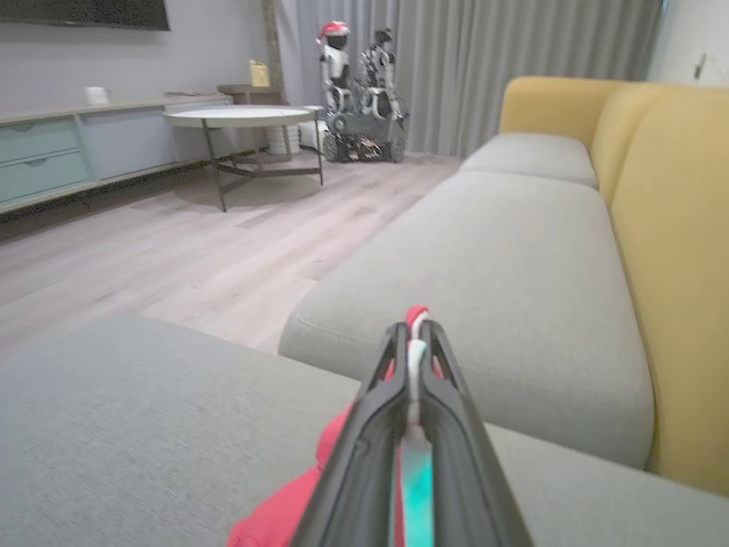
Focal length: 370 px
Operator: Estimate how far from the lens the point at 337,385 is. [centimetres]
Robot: Approximately 42 cm.
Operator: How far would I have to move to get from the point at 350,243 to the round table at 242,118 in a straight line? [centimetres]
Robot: My estimate is 85 cm.
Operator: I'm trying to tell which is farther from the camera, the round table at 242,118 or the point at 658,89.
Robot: Farther: the round table at 242,118
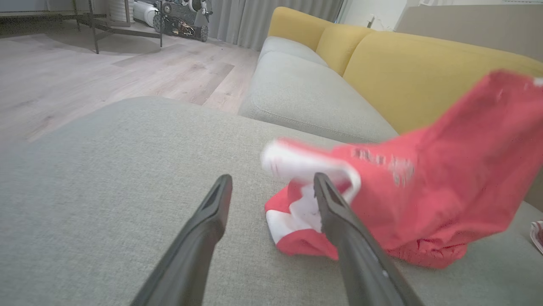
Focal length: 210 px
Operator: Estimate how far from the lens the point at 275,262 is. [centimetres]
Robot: Approximately 19 cm.
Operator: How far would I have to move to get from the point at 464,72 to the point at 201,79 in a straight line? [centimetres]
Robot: My estimate is 156 cm.
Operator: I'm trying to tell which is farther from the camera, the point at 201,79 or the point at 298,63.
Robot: Farther: the point at 201,79
